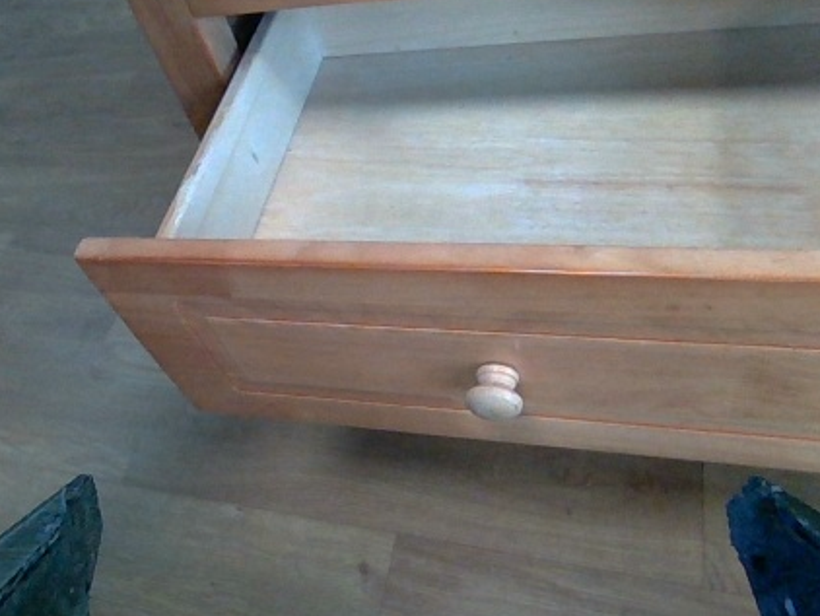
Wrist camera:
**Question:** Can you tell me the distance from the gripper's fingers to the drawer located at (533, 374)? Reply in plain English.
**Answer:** Straight-line range from the fingertips to the drawer located at (533, 374): 24.5cm.

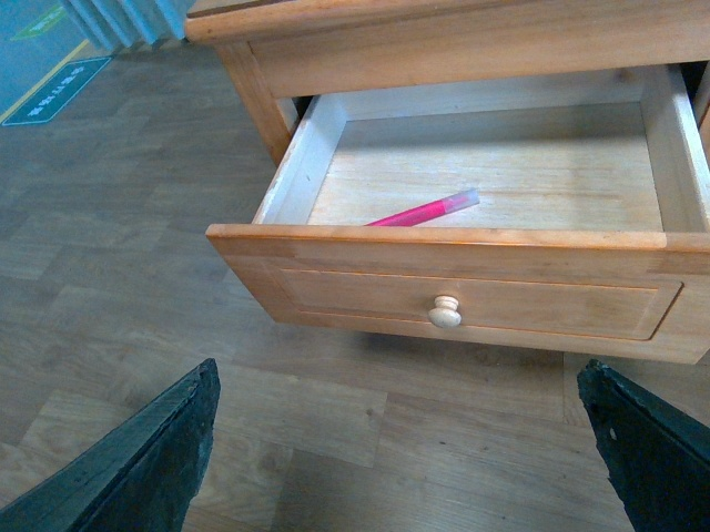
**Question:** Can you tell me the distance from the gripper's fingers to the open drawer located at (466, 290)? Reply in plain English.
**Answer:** Straight-line range from the fingertips to the open drawer located at (466, 290): 23.4cm.

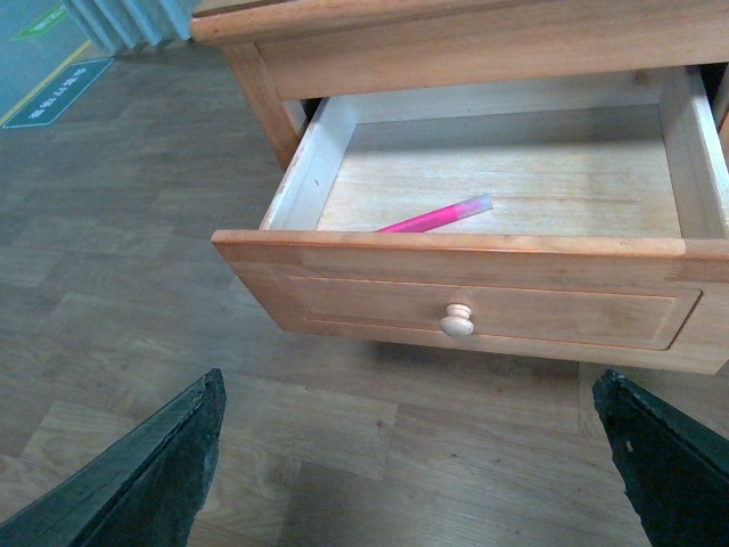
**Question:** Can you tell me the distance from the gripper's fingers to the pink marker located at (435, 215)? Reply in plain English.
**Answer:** Straight-line range from the fingertips to the pink marker located at (435, 215): 34.4cm.

